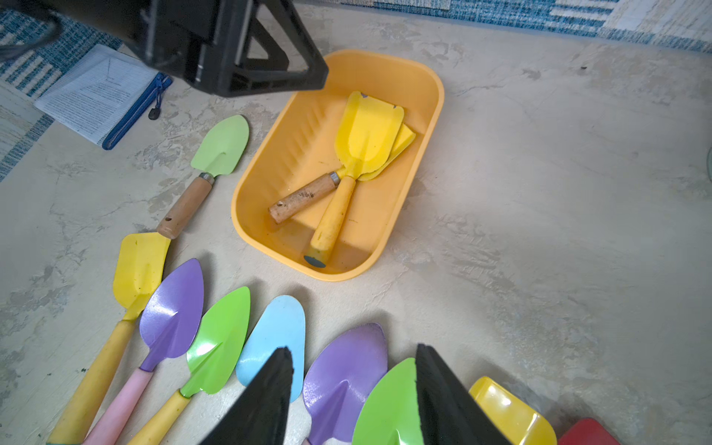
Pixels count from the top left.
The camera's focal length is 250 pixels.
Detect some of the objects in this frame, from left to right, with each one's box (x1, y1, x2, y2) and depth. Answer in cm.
1. white paper notebook: [35, 44, 158, 145], 46.0 cm
2. yellow plastic object: [47, 320, 135, 445], 23.5 cm
3. yellow trowel: [47, 233, 170, 445], 31.2 cm
4. purple trowel: [83, 258, 204, 445], 29.1 cm
5. yellow plastic object: [113, 232, 171, 320], 31.2 cm
6. yellow plastic object: [128, 390, 191, 445], 23.9 cm
7. green trowel: [129, 287, 250, 445], 27.3 cm
8. green trowel: [156, 115, 249, 240], 37.3 cm
9. yellow plastic object: [231, 50, 444, 281], 32.6 cm
10. yellow trowel: [268, 123, 416, 224], 28.7 cm
11. purple trowel: [303, 323, 388, 445], 24.3 cm
12. yellow plastic object: [304, 91, 404, 268], 31.2 cm
13. green trowel: [352, 358, 424, 445], 22.7 cm
14. yellow plastic object: [469, 376, 557, 445], 20.0 cm

